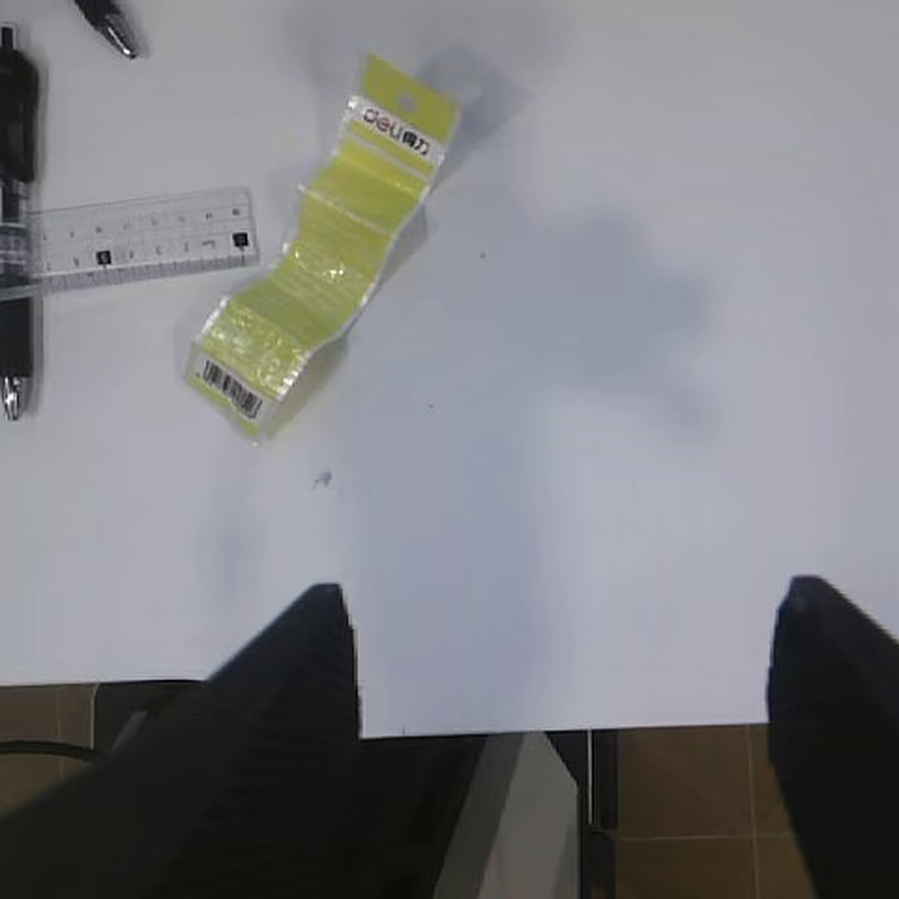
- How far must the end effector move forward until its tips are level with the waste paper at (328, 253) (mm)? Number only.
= 239
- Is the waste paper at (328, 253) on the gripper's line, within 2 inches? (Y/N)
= N
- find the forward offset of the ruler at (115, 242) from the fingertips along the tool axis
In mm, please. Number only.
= 249
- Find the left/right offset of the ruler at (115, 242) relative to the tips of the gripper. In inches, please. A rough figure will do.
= 6 left
